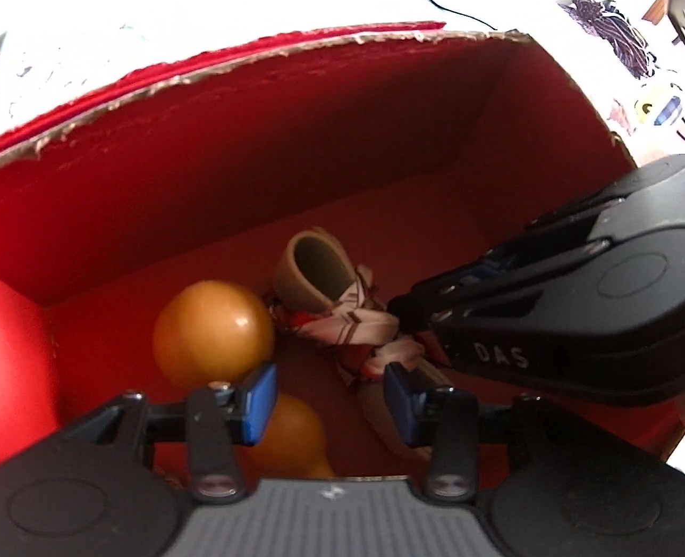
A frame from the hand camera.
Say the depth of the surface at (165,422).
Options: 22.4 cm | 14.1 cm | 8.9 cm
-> 8.9 cm
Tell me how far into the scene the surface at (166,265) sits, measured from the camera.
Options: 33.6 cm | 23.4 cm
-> 23.4 cm
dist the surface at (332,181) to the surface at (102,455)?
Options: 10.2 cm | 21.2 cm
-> 21.2 cm
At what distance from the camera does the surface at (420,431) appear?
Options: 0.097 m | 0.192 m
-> 0.097 m
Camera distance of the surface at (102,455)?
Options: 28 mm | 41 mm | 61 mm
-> 61 mm
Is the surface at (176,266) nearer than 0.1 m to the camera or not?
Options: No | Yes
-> No
